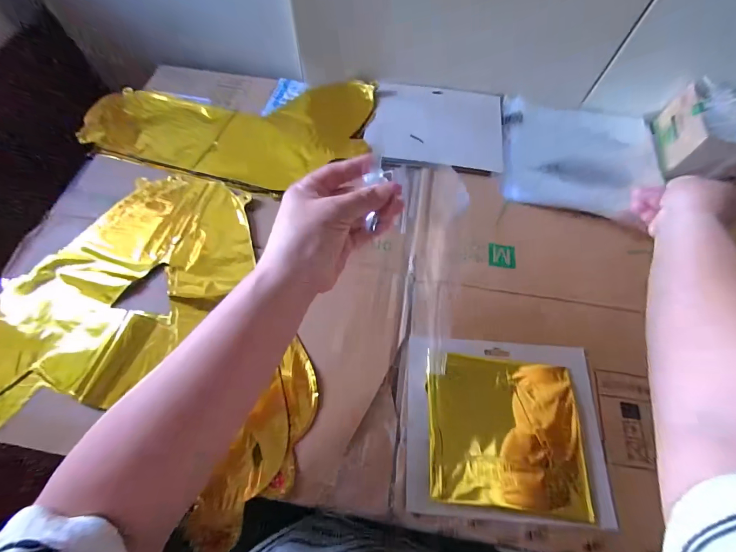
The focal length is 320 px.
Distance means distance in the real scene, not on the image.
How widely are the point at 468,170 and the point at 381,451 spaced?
36.2 centimetres

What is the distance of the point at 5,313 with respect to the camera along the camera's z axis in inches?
14.64

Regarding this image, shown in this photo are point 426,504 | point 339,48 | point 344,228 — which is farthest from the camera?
point 339,48

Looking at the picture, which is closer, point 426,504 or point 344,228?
point 344,228

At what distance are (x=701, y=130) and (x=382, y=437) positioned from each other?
0.555m

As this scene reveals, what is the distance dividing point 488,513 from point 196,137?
1.924 feet

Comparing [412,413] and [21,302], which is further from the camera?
[21,302]

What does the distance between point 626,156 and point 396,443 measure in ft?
1.701

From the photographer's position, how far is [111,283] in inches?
14.78

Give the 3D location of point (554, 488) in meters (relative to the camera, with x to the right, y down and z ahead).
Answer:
(0.174, 0.198, 0.301)

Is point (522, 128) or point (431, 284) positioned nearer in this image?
point (431, 284)

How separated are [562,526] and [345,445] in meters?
0.207

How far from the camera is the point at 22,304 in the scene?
1.253ft

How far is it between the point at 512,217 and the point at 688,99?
321 mm

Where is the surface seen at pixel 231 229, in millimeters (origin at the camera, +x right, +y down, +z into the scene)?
(-173, -58, 407)

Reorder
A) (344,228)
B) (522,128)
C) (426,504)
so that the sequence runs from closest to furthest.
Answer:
1. (344,228)
2. (426,504)
3. (522,128)

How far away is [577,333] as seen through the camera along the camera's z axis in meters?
0.362

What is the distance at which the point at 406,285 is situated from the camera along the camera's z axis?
38.6 cm

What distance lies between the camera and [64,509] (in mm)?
176

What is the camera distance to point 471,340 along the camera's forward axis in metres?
0.361

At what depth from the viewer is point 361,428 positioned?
327 millimetres

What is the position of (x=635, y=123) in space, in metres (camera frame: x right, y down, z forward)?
(0.415, -0.237, 0.500)

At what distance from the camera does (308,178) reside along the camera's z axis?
0.263 meters
